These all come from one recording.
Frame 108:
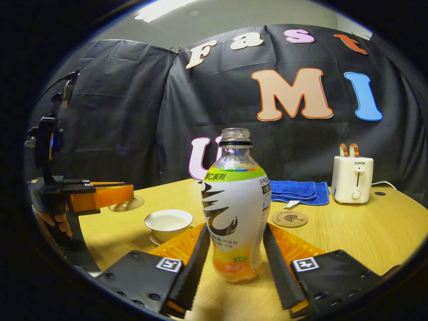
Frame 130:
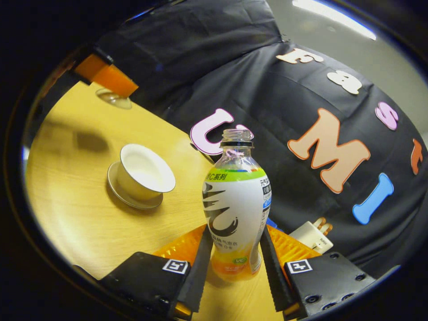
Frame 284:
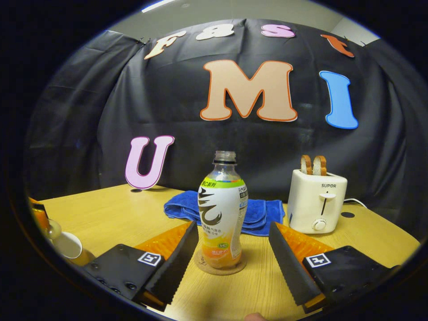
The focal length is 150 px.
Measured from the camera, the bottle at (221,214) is 13.8 cm away.
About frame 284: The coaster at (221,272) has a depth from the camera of 15.8 cm.
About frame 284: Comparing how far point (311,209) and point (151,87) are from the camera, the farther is point (151,87).
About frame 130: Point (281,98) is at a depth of 64.5 cm.
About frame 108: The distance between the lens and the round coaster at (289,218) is 28.1 cm.
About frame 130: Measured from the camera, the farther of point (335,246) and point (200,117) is point (200,117).
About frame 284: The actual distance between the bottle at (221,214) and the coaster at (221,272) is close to 13.5 cm.
